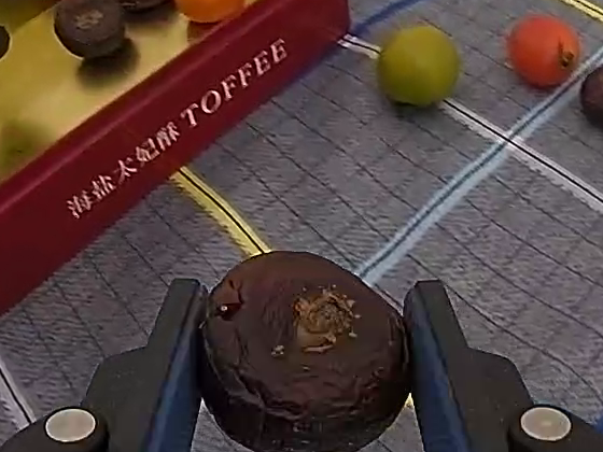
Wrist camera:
Viewing this photo upside down, on which side of the red tomato near (540, 47) does the dark brown fruit near (303, 352) appear: left or right? right
If I tell you to grab whichever is farther right in the image, which do you take, the green fruit near (419, 67) or the dark brown fruit near (303, 352)? the green fruit
If a flashlight at the red tomato near (540, 47) were aimed straight at the green fruit near (419, 67), which way across the photo would its beam point, left or right? left
Measuring in pixels up from the bottom edge of the photo, is the green fruit near (419, 67) at a greater height than the dark brown fruit near (303, 352)? yes
